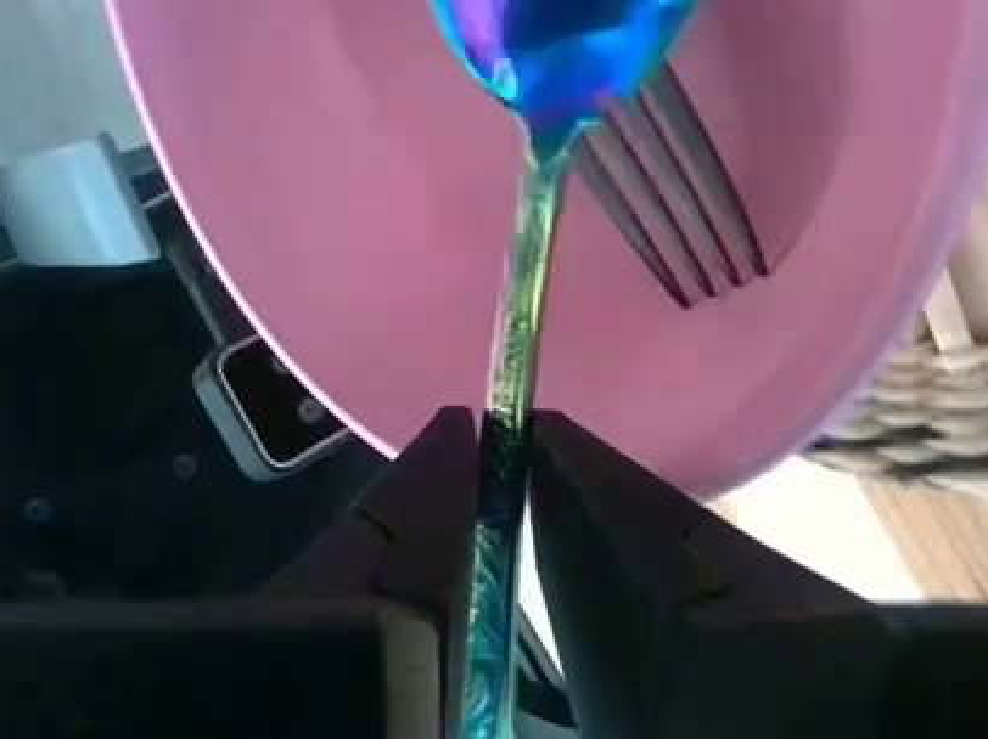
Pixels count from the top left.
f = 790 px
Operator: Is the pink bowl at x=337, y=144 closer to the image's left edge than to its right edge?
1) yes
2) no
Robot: 1
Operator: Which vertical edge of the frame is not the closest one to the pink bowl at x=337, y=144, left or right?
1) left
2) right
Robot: 2
